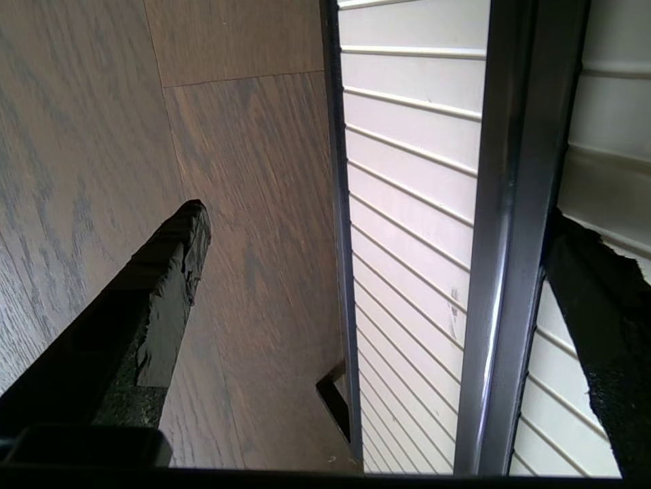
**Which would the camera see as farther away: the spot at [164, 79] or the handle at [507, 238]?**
spot at [164, 79]

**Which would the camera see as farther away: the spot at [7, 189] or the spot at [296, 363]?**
spot at [296, 363]

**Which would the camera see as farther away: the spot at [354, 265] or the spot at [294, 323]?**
spot at [294, 323]

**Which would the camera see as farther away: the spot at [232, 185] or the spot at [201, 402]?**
spot at [201, 402]

